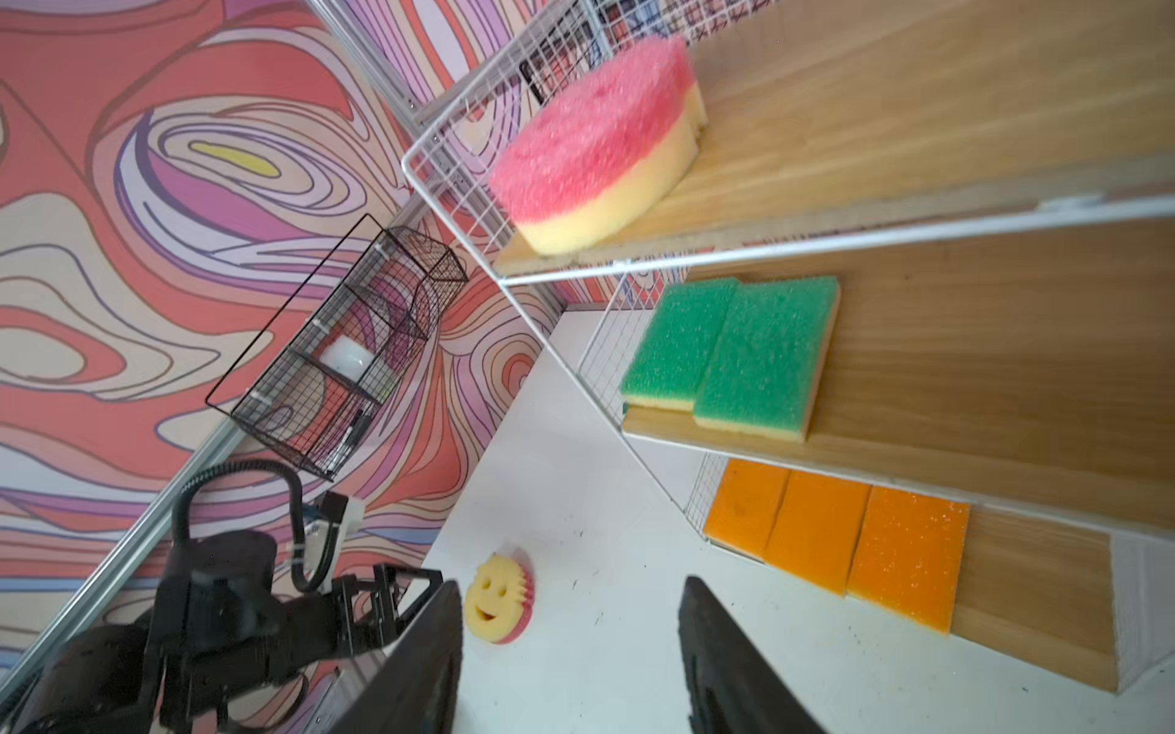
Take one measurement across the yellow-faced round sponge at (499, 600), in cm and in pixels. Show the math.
Physical size ≈ 10.0 cm
Opposite edges: (470, 585), (530, 616)
Apparent size = sqrt((530 - 470)^2 + (616 - 585)^2) = 68 px
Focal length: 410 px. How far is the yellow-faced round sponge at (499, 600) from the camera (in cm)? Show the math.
Distance from the camera = focal length * physical size / apparent size = 410 * 10.0 / 68 = 60.3 cm
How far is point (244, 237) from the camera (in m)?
0.602
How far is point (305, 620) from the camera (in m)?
0.364
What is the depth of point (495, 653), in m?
0.569
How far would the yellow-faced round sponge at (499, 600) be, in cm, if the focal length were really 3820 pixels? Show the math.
Distance from the camera = focal length * physical size / apparent size = 3820 * 10.0 / 68 = 561.8 cm
